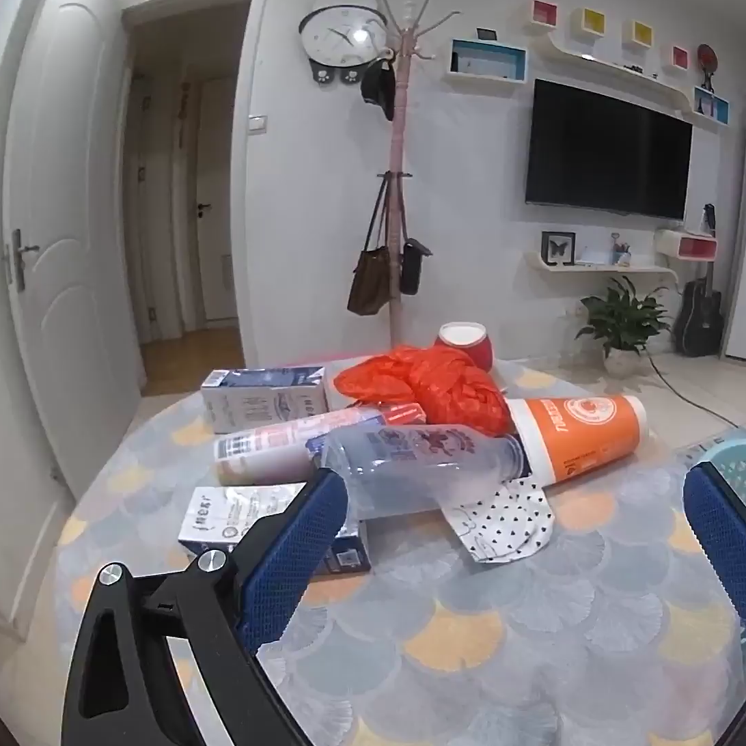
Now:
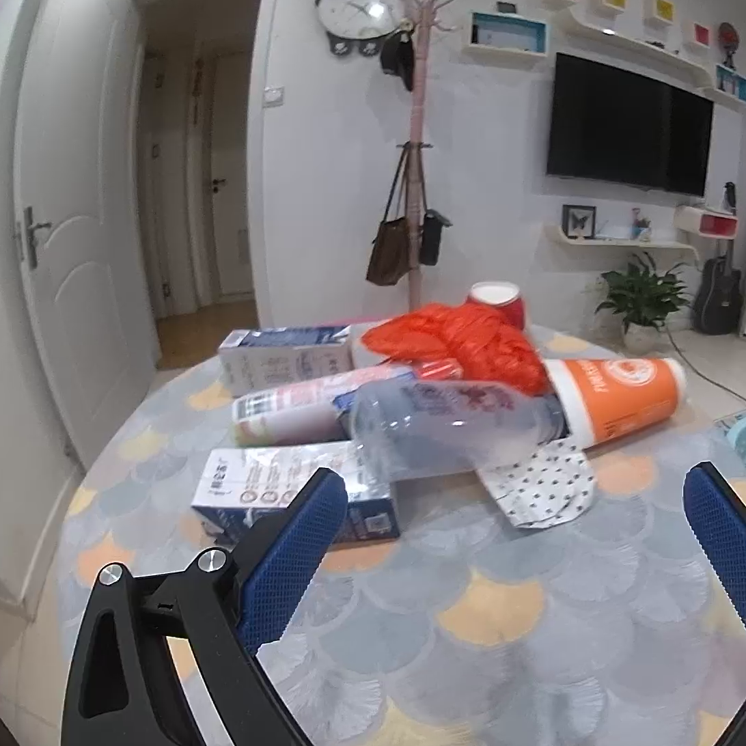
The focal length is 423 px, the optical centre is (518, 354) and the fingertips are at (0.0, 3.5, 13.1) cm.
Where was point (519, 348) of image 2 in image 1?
[483, 390]
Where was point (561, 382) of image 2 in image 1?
[523, 423]
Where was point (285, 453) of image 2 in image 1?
[264, 492]
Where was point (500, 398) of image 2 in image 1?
[461, 441]
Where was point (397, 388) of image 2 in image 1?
[363, 434]
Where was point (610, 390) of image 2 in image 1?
[570, 430]
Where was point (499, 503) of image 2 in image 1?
[462, 539]
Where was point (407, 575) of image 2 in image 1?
[375, 606]
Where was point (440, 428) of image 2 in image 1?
[404, 471]
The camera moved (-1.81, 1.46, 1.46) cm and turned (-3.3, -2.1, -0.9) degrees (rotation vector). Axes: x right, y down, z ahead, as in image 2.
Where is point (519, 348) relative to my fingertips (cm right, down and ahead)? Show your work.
In image 1: (483, 390)
Lens distortion: small
With the camera's turn undone = (483, 390) rotated by (3.3, 2.1, 0.9) degrees = (498, 365)
Parallax in x = 498 - 519 = -21 px
Pixels from centre = 498 - 518 = -20 px
Depth = (focal length * move right - pixels from centre * move ahead) / parallax = (423 * (-1.81) - (-20) * 1.46) / (-21) = (-765.63 - (-29.2)) / (-21) = -736.43 / (-21) = 35.1 cm
Right of the camera = (x - centre x) * depth / focal length = (519 - 518) * 35.1 / 423 = 0.1 cm
Down from the camera = (y - centre y) * depth / focal length = (348 - 354) * 35.1 / 423 = -0.5 cm
Offset = (right, down, depth) - fingertips = (0.1, -0.5, 35.1) - (0.0, 3.5, 13.1) = (0.1, -4.0, 22.0) cm
Would closing now pinch that exact spot? no
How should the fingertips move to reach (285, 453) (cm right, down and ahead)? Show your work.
In image 1: (264, 492)
Lens distortion: too large to triangulate
Estimated depth ~ 23.3 cm
Right of the camera ~ -14.8 cm
Down from the camera ~ 6.3 cm
Offset = (right, down, depth) - fingertips = (-14.8, 6.3, 23.3) - (0.0, 3.5, 13.1) = (-14.8, 2.8, 10.2) cm
Would closing now pinch that exact spot? no
